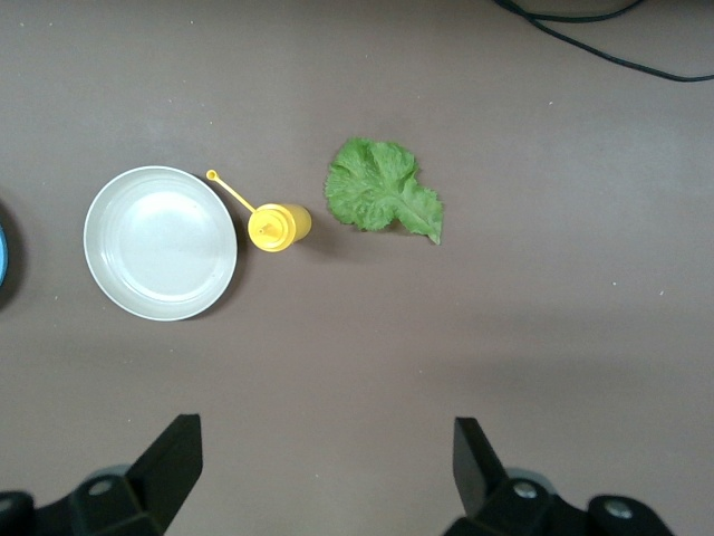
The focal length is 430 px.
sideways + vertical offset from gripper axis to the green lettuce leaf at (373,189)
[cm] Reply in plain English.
To line the gripper up with the green lettuce leaf at (373,189) in its own frame, it should move 3.1 centimetres right and 11.6 centimetres up.

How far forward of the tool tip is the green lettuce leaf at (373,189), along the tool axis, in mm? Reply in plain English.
The along-axis distance from the fingertips to the green lettuce leaf at (373,189) works out to 400 millimetres.

